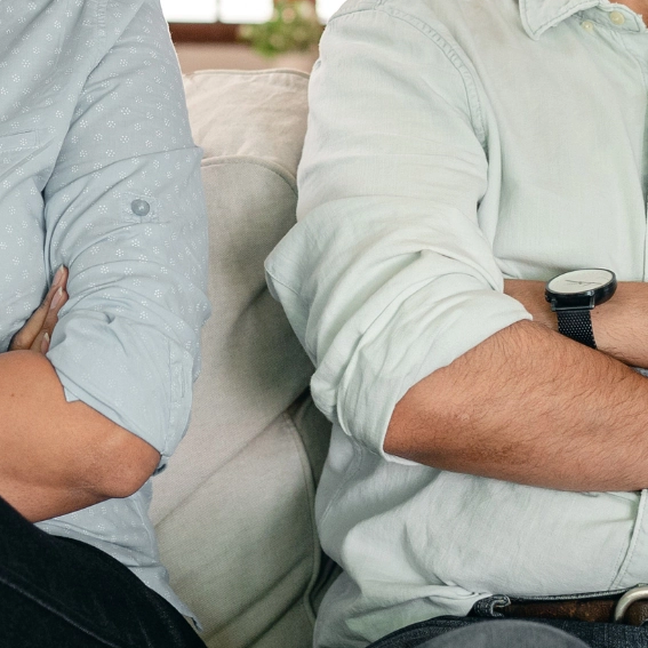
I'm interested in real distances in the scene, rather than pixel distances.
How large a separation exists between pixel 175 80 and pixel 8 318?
0.90 feet

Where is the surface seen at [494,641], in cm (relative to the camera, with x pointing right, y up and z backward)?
(11, -21, -87)

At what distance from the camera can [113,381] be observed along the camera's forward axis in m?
0.98

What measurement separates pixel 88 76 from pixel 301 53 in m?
3.86

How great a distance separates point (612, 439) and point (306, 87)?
620mm

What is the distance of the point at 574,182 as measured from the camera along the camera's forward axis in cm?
122

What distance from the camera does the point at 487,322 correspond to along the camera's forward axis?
3.51 ft

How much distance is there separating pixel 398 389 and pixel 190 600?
381mm

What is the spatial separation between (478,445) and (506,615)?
0.17m

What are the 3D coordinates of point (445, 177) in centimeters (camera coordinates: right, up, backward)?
(11, 13, -117)

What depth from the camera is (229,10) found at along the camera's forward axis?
5.54 m

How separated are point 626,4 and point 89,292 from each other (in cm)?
68

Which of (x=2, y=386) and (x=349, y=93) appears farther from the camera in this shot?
(x=349, y=93)

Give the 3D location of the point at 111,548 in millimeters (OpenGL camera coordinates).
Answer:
(-180, -190, -1078)

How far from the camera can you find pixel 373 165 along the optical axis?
3.86 feet

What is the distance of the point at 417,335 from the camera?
1065mm

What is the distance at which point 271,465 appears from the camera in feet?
4.33

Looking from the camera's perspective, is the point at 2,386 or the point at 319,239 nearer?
the point at 2,386

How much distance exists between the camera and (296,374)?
1355mm

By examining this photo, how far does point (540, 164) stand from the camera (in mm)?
1226

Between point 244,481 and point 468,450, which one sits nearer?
point 468,450
